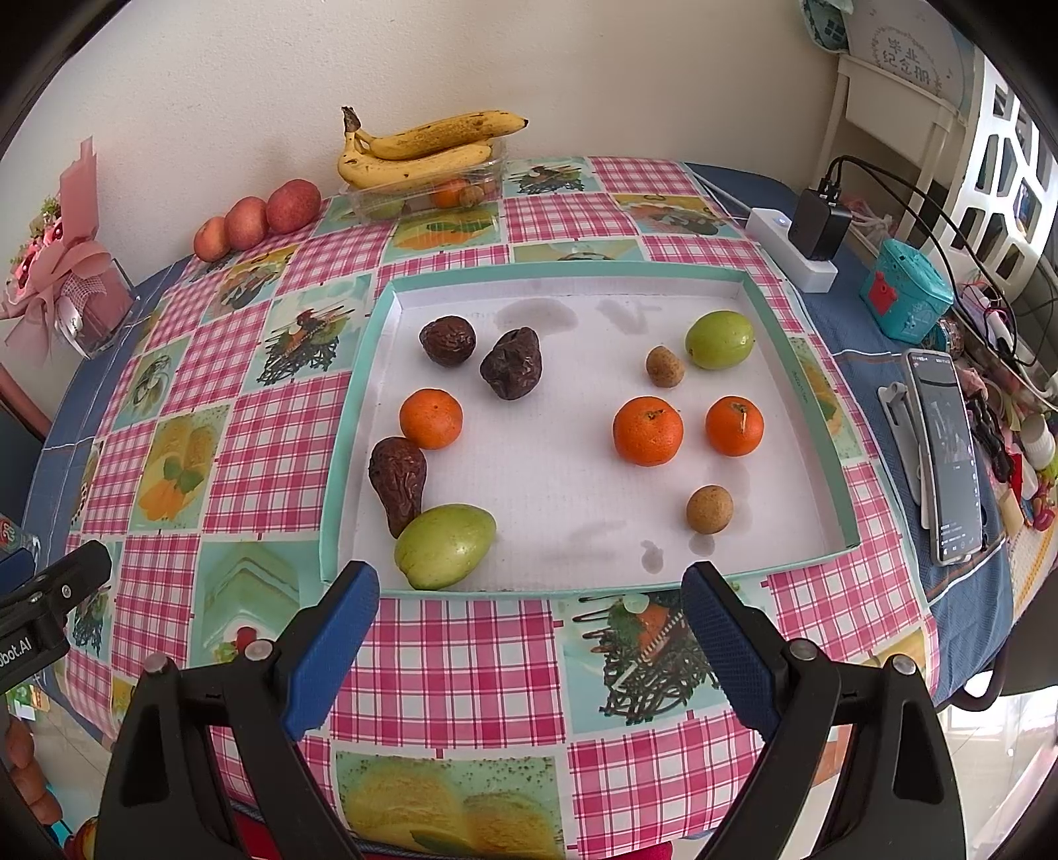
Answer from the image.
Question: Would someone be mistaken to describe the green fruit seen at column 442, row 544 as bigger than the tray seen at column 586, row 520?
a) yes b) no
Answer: a) yes

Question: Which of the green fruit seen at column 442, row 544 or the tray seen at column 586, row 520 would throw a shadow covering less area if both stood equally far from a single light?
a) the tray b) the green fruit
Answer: b) the green fruit

